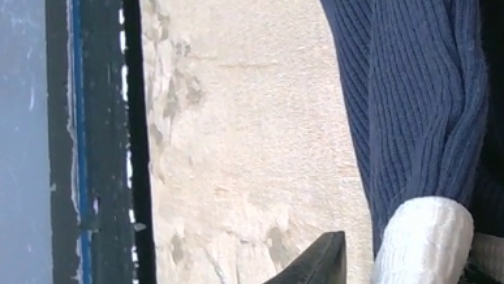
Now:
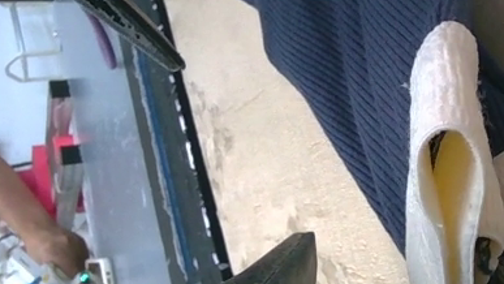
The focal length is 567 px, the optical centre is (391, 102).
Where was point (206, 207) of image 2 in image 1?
[133, 153]
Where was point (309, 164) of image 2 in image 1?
[331, 184]
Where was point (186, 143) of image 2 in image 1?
[123, 67]
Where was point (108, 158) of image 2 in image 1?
out of view
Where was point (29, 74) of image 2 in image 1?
out of view
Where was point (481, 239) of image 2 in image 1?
moved
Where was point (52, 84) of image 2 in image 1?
out of view
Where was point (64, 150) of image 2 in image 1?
out of view
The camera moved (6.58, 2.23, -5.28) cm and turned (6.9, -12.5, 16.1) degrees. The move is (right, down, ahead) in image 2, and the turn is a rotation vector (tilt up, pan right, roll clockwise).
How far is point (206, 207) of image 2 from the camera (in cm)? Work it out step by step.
Match in image 1: (133, 153)
Lens distortion: small
Without the rotation = (133, 153) rotated by (-6.9, 12.5, -16.1) degrees = (297, 267)
Shift in x = 297 - 206 = 91 px
Pixels from centre = 297 - 391 = -94 px
Depth = (focal length × move right - pixels from centre × move ahead) / shift = (567 × 6.58 - (-94) × (-5.28)) / 91 = (3730.86 - 496.32) / 91 = 3234.54 / 91 = 35.5 cm
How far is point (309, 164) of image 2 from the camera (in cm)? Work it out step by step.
Match in image 1: (331, 184)
Lens distortion: small
Without the rotation = (331, 184) rotated by (-6.9, 12.5, -16.1) degrees = (490, 252)
Shift in x = 490 - 309 = 181 px
Pixels from centre = 490 - 391 = 99 px
Depth = (focal length × move right - pixels from centre × move ahead) / shift = (567 × 6.58 - 99 × (-5.28)) / 181 = (3730.86 - (-522.72)) / 181 = 4253.58 / 181 = 23.5 cm
